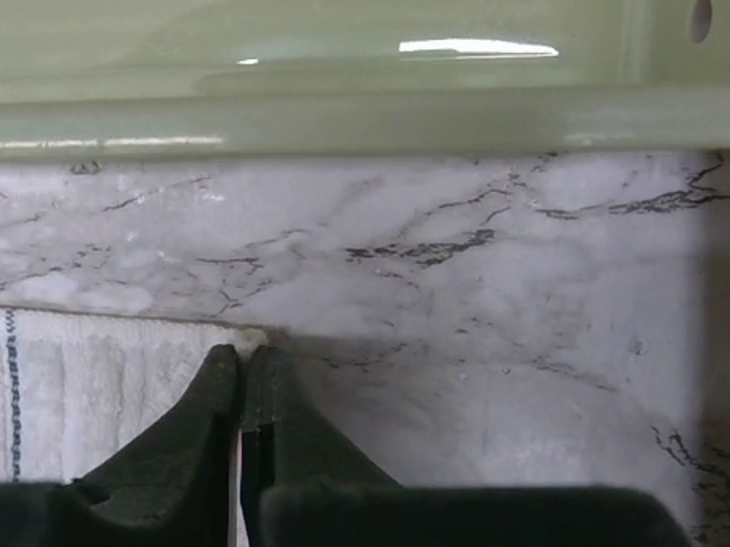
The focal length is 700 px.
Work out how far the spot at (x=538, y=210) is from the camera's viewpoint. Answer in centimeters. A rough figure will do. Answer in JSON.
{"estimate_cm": 15}
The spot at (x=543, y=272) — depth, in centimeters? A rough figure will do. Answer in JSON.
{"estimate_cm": 15}
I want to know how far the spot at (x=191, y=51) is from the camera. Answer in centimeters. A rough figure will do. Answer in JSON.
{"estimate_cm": 14}
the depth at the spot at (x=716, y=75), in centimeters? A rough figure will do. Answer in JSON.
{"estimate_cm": 13}
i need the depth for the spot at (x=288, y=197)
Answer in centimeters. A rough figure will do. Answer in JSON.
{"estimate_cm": 15}
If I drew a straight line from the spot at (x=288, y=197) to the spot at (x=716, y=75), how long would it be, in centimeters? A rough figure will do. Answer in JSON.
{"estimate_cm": 8}
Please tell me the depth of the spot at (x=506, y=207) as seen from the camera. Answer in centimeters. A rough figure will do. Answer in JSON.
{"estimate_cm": 15}
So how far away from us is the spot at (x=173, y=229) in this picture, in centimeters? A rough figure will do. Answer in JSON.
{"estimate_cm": 15}
